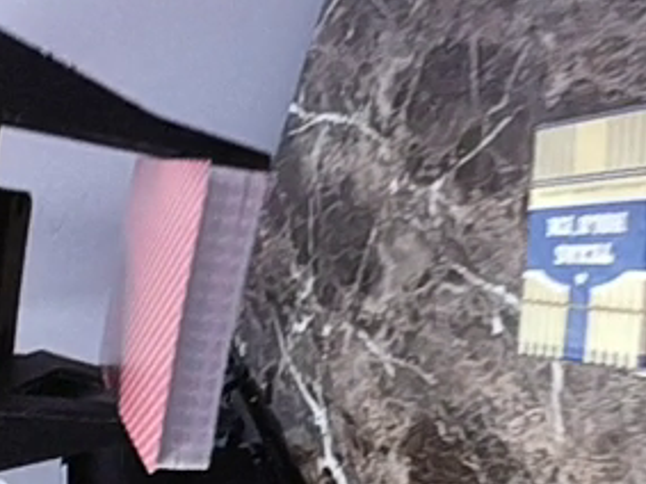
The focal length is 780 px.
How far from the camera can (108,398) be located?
0.207 meters

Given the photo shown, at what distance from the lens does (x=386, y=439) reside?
40.4 centimetres

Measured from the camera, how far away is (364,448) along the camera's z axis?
42.3cm

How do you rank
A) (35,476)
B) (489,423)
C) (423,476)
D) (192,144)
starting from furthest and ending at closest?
(35,476), (423,476), (489,423), (192,144)

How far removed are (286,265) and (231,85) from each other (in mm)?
165

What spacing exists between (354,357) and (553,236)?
191 millimetres

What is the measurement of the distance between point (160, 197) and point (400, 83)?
0.939 feet

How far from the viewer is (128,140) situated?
0.591 ft

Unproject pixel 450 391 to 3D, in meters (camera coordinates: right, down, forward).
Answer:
(0.060, 0.070, 0.359)

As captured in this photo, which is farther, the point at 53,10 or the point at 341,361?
the point at 53,10

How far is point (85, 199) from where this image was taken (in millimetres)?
621

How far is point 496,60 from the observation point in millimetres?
364

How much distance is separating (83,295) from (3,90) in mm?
515

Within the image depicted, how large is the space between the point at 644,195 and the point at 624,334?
47 millimetres

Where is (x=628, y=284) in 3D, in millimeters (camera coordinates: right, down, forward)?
(102, 14, 246)

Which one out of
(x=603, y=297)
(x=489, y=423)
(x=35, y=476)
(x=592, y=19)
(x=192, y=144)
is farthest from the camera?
(x=35, y=476)

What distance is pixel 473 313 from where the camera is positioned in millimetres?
354

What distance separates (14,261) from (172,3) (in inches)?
15.77

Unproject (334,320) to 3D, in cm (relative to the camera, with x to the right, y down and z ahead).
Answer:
(0.7, 4.8, 47.7)

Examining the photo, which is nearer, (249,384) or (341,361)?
(341,361)

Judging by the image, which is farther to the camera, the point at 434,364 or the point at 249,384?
the point at 249,384

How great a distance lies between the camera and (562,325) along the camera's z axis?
271mm

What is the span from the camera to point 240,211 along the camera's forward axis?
0.504 feet
